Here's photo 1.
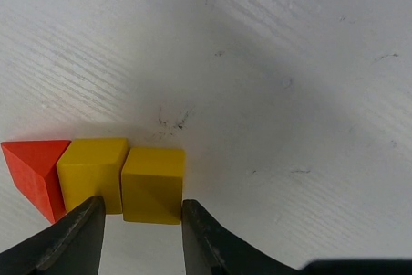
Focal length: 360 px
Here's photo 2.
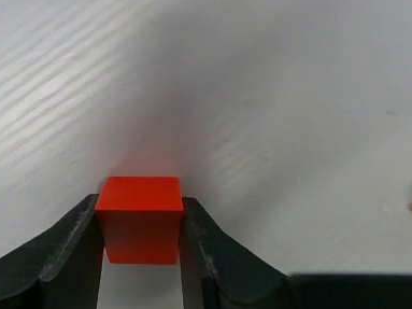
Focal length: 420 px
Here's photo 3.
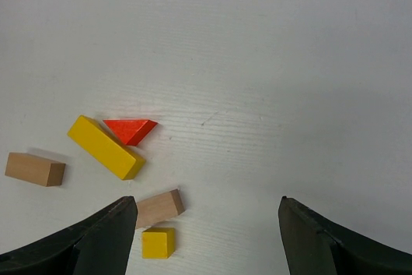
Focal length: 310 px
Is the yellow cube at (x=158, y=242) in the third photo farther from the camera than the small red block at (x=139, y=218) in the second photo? Yep.
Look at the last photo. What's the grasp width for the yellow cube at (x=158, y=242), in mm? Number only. 33
